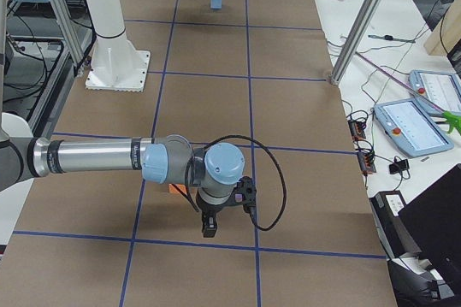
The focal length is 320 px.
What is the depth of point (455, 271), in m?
0.88
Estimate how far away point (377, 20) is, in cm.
190.0
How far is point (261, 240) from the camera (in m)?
1.02
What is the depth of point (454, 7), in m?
1.55
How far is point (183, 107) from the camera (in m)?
1.35
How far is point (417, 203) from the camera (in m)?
0.94
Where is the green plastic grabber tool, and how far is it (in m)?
(453, 120), 1.332 m
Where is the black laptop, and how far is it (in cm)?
(436, 220), 86.9 cm
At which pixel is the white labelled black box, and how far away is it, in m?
(387, 207), 1.132 m
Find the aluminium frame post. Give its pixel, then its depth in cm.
(371, 12), 113.5 cm
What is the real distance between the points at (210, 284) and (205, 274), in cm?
3.0
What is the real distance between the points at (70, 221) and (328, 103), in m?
1.13
